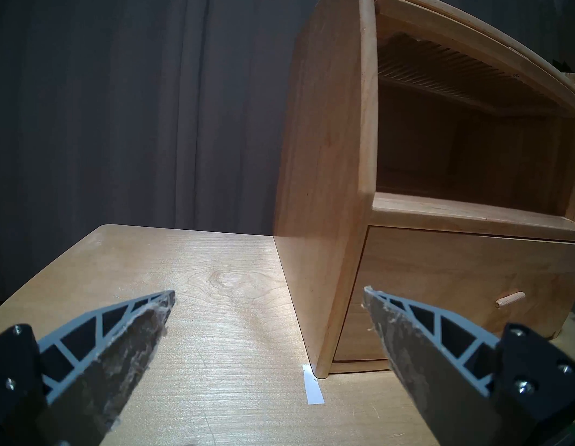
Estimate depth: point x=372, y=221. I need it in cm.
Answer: 19.8 cm.
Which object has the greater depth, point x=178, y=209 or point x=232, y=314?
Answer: Point x=178, y=209.
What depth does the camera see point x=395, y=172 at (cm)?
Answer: 57.3 cm.
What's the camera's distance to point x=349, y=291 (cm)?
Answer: 21.6 cm.
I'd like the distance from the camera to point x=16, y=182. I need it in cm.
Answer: 87.3 cm.
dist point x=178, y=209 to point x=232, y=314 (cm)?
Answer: 79.5 cm.
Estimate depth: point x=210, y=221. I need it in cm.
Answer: 103.1 cm.
